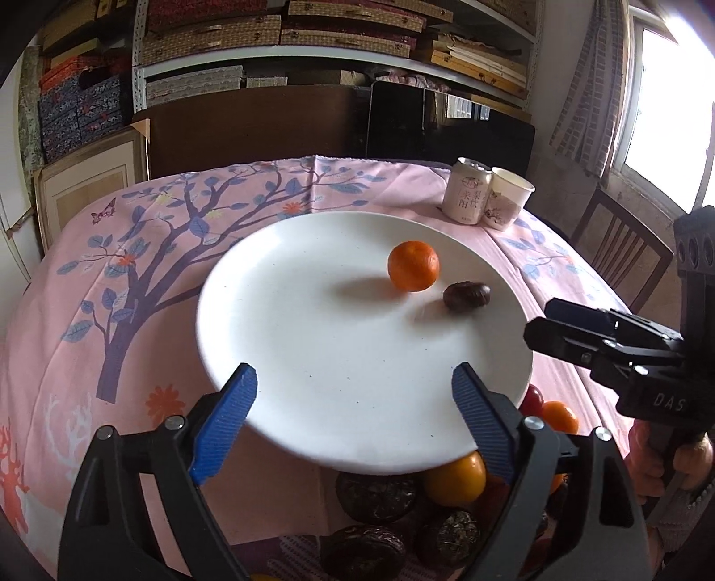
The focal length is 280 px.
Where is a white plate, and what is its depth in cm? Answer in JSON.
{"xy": [353, 359], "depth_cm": 18.9}
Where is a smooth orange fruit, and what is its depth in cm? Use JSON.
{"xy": [413, 263], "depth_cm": 21.6}
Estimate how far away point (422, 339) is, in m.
0.21
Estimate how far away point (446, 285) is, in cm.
25.9
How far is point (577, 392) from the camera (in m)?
0.18
